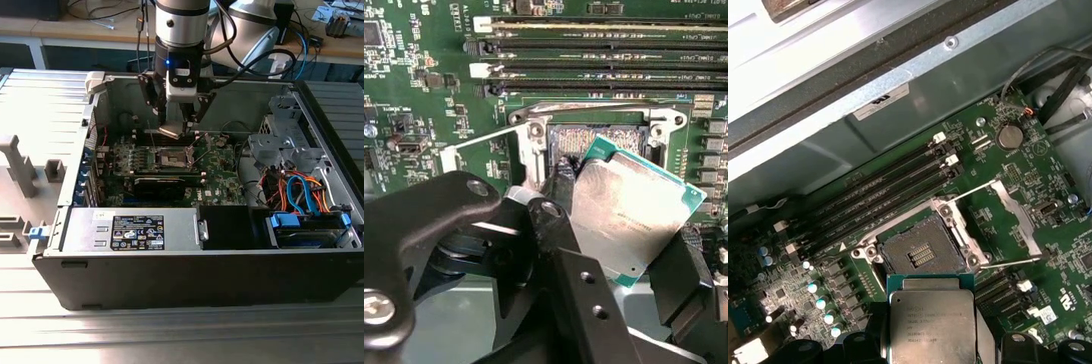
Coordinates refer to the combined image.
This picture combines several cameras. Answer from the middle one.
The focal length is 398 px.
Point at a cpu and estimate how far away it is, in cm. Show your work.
Pixel: (630, 214)
Edge pixels: (573, 188), (667, 241)
Size in the image = sqrt((667 - 573)^2 + (241 - 188)^2) = 108 px
Actual size: about 3.9 cm
Distance from the camera = focal length * actual size / size in the image = 398 * 3.9 / 108 = 14.4 cm
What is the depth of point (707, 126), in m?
0.231
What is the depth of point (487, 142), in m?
0.238
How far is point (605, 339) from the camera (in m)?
0.075
